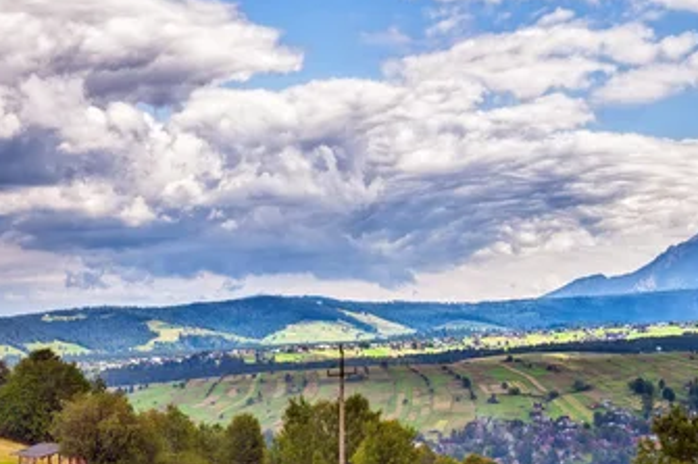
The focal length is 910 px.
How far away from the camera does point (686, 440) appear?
65.5 m

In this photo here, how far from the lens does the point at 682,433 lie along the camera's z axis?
65891 millimetres

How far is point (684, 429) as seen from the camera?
6602cm

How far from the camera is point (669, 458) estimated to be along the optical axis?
66.2m

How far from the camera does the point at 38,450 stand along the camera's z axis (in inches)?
3192
